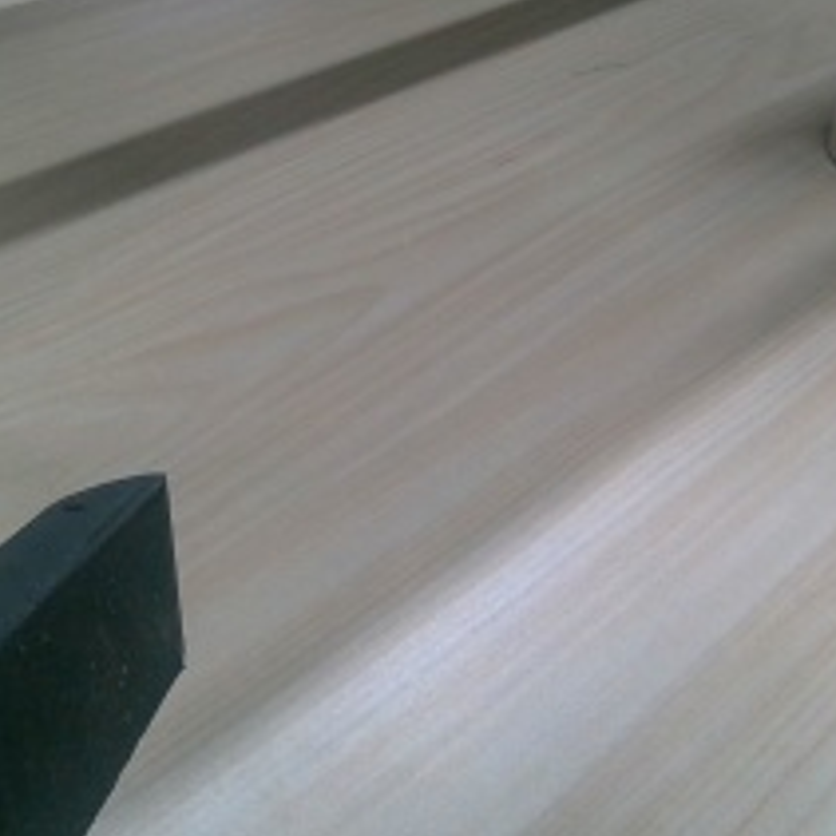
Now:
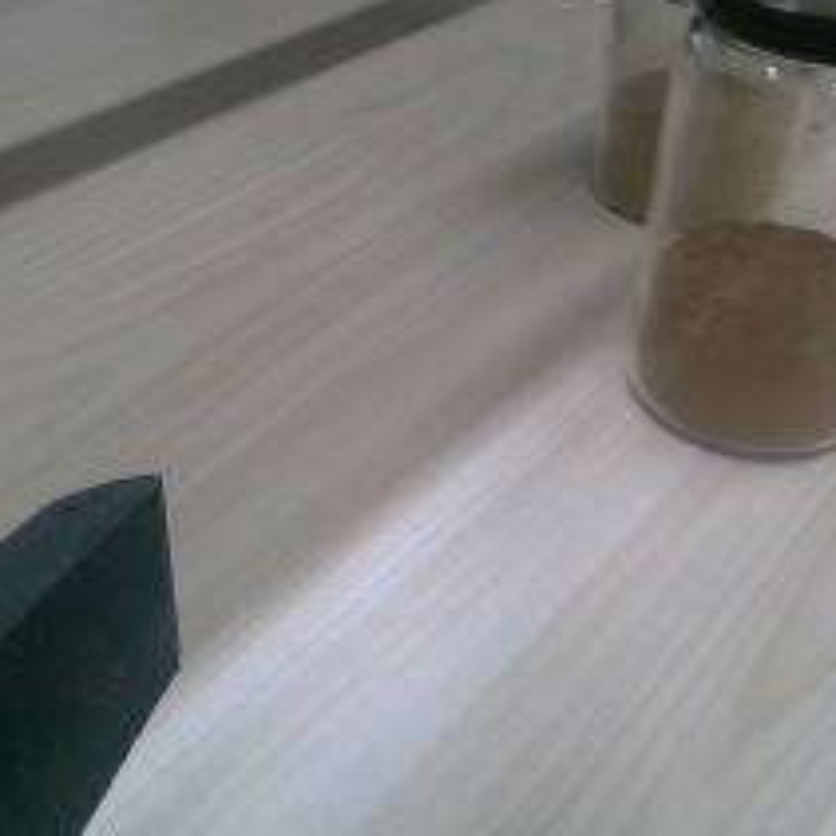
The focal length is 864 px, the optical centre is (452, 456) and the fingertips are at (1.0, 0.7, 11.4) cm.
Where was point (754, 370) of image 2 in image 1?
out of view
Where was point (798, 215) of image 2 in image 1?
out of view
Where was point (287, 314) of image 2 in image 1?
[542, 250]
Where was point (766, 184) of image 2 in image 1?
out of view
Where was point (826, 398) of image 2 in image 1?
out of view
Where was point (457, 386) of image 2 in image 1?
[713, 323]
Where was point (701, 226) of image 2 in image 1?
out of view
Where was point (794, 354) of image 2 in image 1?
out of view
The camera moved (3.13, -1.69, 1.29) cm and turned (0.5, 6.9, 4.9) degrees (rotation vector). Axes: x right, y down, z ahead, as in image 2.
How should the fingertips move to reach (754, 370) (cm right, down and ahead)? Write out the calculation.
In image 1: out of view, so can't triangulate
Estimated depth ≈ 16.1 cm
Right of the camera = (x − centre x) × depth ÷ focal length = (754 − 452) × 16.1 ÷ 864 = 5.6 cm
Down from the camera = (y − centre y) × depth ÷ focal length = (370 − 456) × 16.1 ÷ 864 = -1.6 cm
From the fingertips = (right, down, depth) − fingertips = (5.6, -1.6, 16.1) − (1.0, 0.7, 11.4) = (4.6, -2.3, 4.7) cm
Between the fingers? no
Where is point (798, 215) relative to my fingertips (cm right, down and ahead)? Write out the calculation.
In image 1: out of view, so can't triangulate
Estimated depth ≈ 14.3 cm
Right of the camera = (x − centre x) × depth ÷ focal length = (798 − 452) × 14.3 ÷ 864 = 5.7 cm
Down from the camera = (y − centre y) × depth ÷ focal length = (215 − 456) × 14.3 ÷ 864 = -4.0 cm
From the fingertips = (right, down, depth) − fingertips = (5.7, -4.0, 14.3) − (1.0, 0.7, 11.4) = (4.7, -4.7, 2.9) cm
Between the fingers? no
